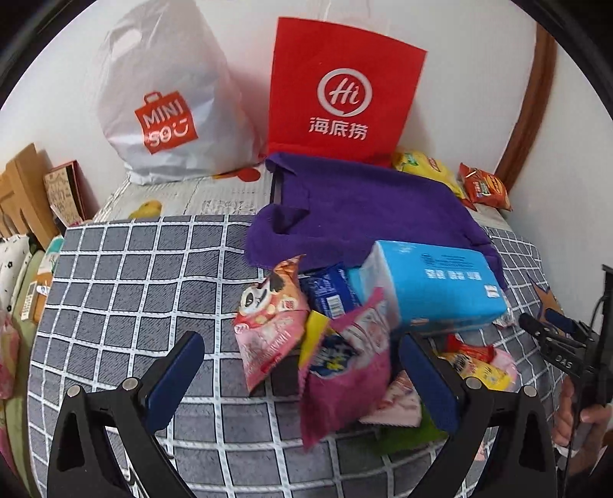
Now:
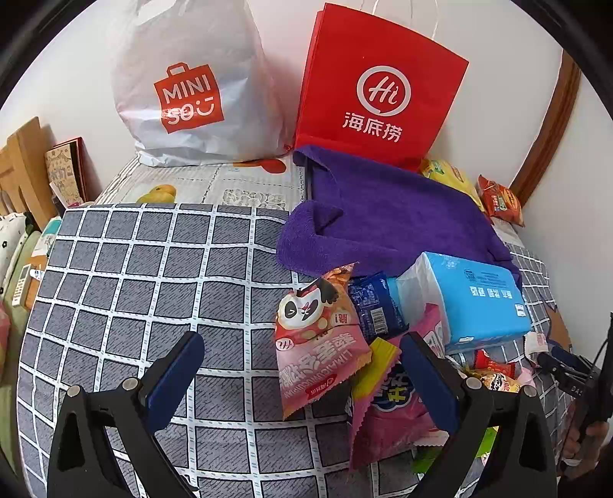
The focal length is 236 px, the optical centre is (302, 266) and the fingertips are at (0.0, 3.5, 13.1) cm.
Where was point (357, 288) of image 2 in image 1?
[314, 278]
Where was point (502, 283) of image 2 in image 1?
[469, 265]
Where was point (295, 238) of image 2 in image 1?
[257, 238]
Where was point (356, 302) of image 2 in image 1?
[312, 291]
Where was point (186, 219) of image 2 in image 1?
[168, 229]
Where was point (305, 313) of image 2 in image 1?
[259, 301]
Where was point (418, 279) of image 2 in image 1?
[374, 266]
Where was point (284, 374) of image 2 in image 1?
[242, 354]
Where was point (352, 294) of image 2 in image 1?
[310, 284]
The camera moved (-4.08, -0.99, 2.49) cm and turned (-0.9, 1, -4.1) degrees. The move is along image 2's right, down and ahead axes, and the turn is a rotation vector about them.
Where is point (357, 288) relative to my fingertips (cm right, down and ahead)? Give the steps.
Match in image 1: (314, 278)
Lens distortion: small
Without the rotation = (314, 278) rotated by (0.9, -1, 4.1) degrees = (309, 275)
Shift in x = 309 − 357 = -48 px
Pixels from centre = 309 − 302 = 7 px
Depth = (focal length × move right − pixels from centre × move ahead) / shift = (236 × (-4.08) − 7 × 2.49) / (-48) = (-962.88 − 17.43) / (-48) = -980.31 / (-48) = 20.4 cm
Right of the camera ≈ 4.9 cm
Down from the camera ≈ 2.0 cm
Offset = (right, down, depth) − fingertips = (4.9, 2.0, 20.4) − (0.0, 3.5, 13.1) = (4.9, -1.5, 7.3) cm
Is that point where the fingertips would close? no
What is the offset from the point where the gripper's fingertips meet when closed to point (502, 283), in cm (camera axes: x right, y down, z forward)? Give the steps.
Match in image 1: (469, 265)
Lens distortion: too large to triangulate
Depth ≈ 18.5 cm
Right of the camera ≈ 21.6 cm
Down from the camera ≈ 1.8 cm
Offset = (right, down, depth) − fingertips = (21.6, 1.8, 18.5) − (0.0, 3.5, 13.1) = (21.6, -1.7, 5.4) cm
Is that point where the fingertips would close? no
